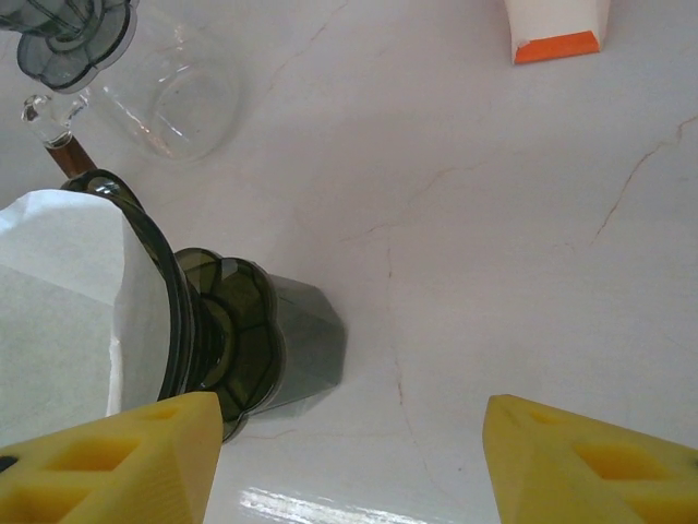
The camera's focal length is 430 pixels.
Q: How far forward of the tool tip is the dark green dripper @ (252, 349), along the tool axis? (Unit: millimeters) A rough figure will do. Don't use digits.
A: eighty-nine millimetres
Q: Looking at the image, how far left or right of the fingertips is the dark green dripper @ (252, 349)? (Unit: millimeters) A rough figure will do. Don't use digits.
A: forty-six millimetres left
